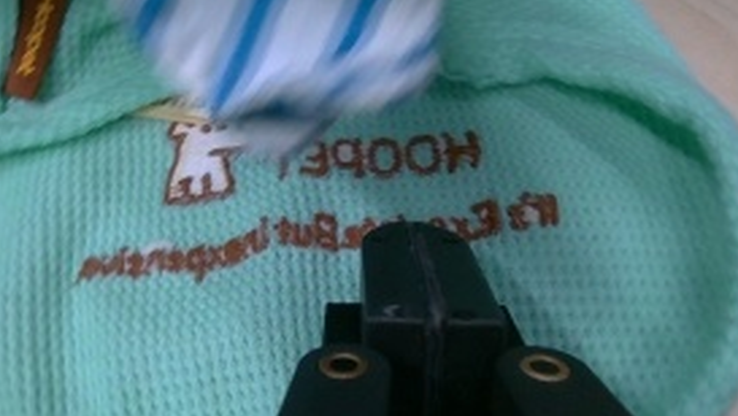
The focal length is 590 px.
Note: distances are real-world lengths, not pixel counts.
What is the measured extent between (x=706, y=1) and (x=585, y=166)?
2.35 inches

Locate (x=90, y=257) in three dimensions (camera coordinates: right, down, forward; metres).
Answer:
(-0.052, 0.009, 0.107)

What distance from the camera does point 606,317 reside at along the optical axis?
3.62 inches

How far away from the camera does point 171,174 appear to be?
12.8 cm

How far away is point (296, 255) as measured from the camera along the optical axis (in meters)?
0.098

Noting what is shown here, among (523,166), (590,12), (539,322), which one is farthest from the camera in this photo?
(590,12)

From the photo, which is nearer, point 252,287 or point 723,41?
point 252,287

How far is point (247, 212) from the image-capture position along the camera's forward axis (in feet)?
0.402

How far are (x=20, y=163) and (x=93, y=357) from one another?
46 mm

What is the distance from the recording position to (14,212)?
0.350 feet

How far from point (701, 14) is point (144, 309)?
13.5cm

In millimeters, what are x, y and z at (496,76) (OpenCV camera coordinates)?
(27, -28, 129)

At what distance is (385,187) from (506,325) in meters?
0.041

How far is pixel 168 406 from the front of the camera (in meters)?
0.089

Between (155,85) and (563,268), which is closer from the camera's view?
(563,268)

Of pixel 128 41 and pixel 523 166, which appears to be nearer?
pixel 523 166

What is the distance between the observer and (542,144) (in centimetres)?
12.5

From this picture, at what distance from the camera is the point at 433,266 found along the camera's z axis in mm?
84

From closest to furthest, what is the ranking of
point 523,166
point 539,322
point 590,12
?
point 539,322, point 523,166, point 590,12

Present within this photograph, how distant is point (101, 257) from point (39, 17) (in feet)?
0.247

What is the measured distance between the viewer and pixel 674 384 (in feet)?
0.288

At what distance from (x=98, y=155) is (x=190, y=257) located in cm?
3.5

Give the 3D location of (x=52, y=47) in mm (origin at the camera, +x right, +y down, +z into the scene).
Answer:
(-78, -40, 143)
